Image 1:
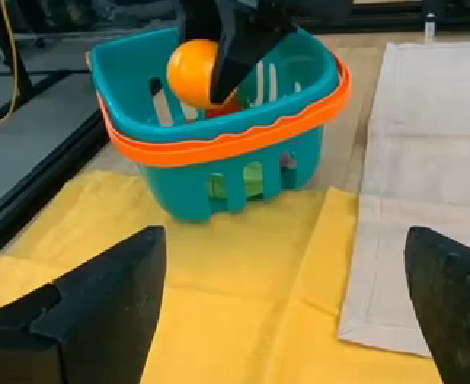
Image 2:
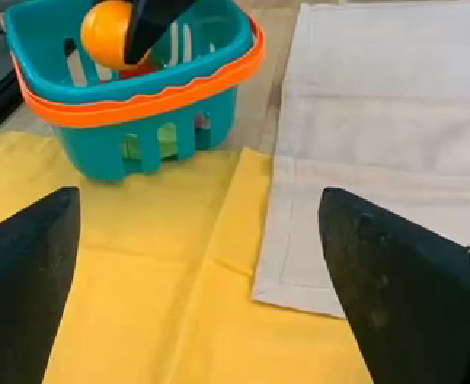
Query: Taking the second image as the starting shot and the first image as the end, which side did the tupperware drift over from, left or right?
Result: Left
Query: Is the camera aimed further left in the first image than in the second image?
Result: Yes
